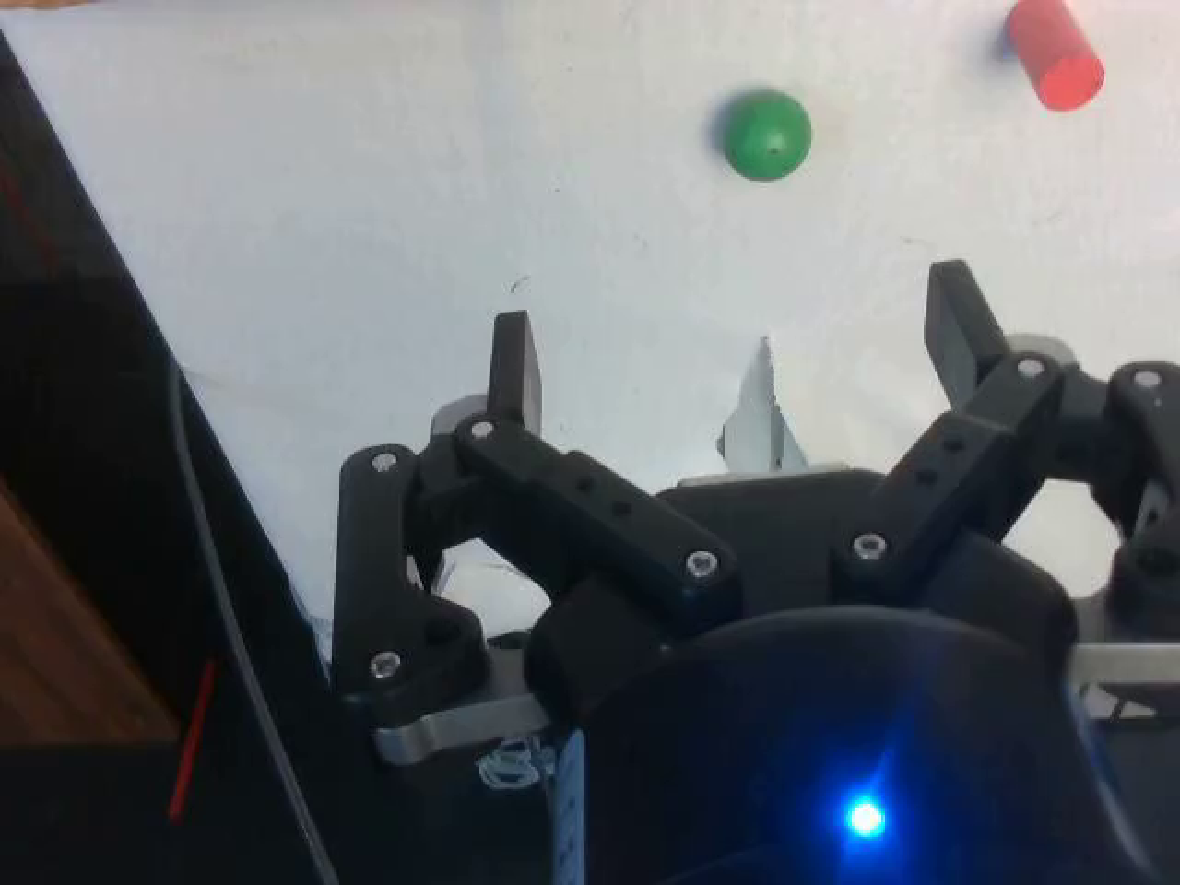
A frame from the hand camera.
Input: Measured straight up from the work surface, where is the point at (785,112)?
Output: 1.1 in.
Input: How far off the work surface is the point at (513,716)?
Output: 17.6 in.
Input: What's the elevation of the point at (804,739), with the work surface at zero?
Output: 18.4 in.
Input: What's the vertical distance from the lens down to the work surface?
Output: 20.5 in.
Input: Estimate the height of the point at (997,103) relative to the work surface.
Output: 0.0 in.
